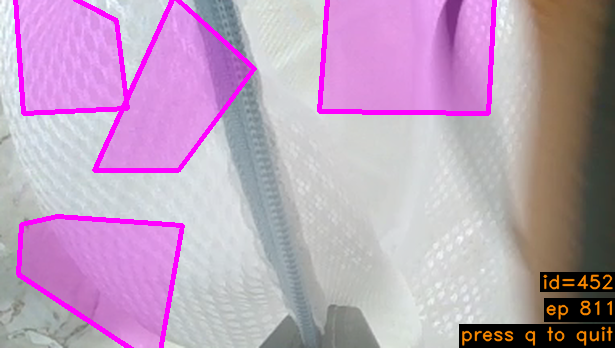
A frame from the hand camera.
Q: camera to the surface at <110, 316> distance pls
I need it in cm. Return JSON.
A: {"value_cm": 20.9}
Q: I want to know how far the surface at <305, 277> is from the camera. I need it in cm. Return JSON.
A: {"value_cm": 13.7}
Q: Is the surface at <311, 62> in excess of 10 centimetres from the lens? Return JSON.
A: {"value": true}
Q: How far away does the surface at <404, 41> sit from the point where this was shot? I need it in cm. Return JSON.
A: {"value_cm": 28.0}
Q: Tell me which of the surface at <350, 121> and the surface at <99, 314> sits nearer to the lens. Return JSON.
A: {"value": "surface at <99, 314>"}
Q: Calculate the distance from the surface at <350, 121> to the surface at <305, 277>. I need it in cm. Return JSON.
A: {"value_cm": 13.5}
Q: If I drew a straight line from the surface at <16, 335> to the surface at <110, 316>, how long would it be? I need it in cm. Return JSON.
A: {"value_cm": 2.6}
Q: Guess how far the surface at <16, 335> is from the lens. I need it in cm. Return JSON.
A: {"value_cm": 19.4}
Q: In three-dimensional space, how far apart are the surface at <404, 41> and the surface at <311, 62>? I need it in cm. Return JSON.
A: {"value_cm": 4.8}
